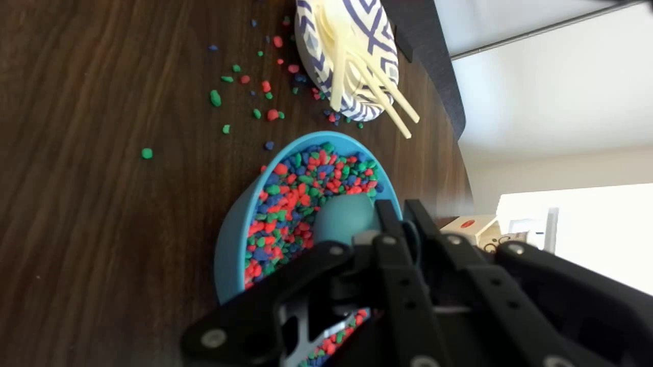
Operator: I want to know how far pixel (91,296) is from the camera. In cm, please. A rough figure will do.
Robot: 19 centimetres
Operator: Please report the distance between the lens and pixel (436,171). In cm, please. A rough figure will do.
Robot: 56 centimetres
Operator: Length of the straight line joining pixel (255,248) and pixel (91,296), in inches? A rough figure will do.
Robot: 3 inches
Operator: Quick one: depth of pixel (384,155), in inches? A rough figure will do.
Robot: 17 inches
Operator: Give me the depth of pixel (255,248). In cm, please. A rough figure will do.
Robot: 22 centimetres
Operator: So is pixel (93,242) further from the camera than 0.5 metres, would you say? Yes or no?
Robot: no
